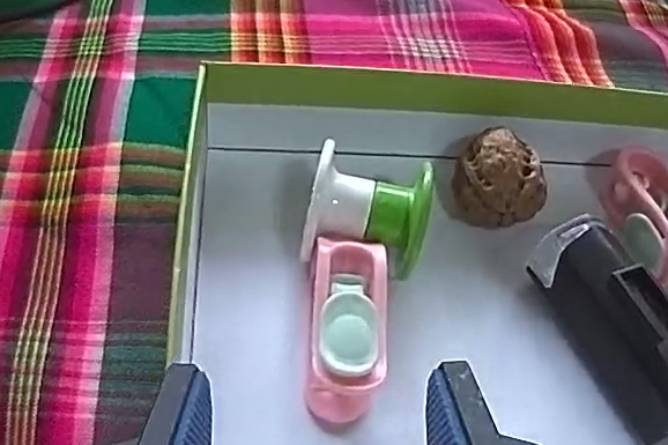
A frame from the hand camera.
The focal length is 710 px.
[request] If the arm picks up the pink clip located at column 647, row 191 and sets it down on the walnut, is its sideways motion in the image rightward?
a. no
b. yes
[reply] a. no
[request] Suppose two grippers wait at opposite side edges of the image. Which one, left or right, has the shorter reach to the pink clip?
a. right
b. left
[reply] a. right
